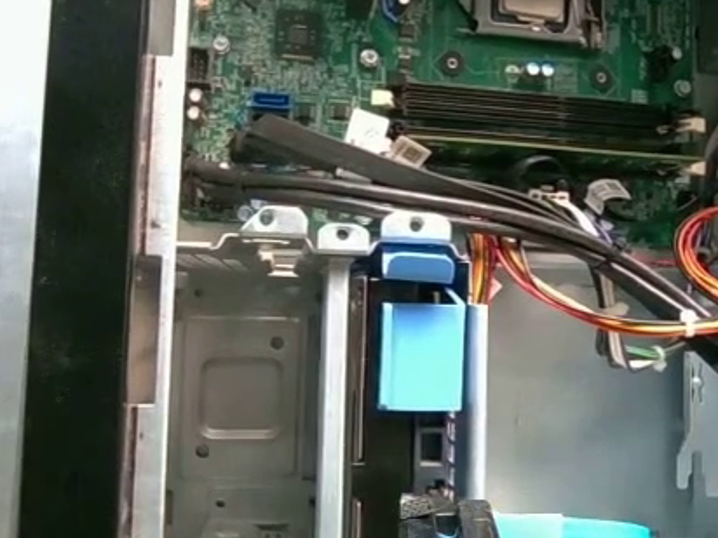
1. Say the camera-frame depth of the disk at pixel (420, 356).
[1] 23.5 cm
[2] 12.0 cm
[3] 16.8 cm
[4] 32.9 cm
3
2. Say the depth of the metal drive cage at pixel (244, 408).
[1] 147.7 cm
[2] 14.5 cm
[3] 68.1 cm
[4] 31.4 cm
4
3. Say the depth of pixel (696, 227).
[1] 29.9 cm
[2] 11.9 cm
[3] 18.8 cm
1
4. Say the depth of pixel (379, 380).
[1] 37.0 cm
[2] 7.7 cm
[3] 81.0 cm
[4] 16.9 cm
4
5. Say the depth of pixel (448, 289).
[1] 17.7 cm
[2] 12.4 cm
1
